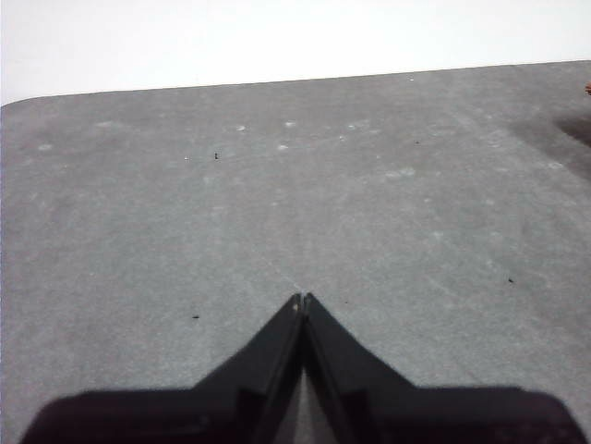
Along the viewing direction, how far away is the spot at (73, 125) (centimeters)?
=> 56.9 centimeters.
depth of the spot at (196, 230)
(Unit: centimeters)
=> 35.5 centimeters.
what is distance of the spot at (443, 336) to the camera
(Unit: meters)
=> 0.256 meters.
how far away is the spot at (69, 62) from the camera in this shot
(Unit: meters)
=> 0.653 meters.
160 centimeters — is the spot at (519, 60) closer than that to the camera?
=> Yes.
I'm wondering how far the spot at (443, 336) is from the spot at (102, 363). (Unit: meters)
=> 0.203 meters.
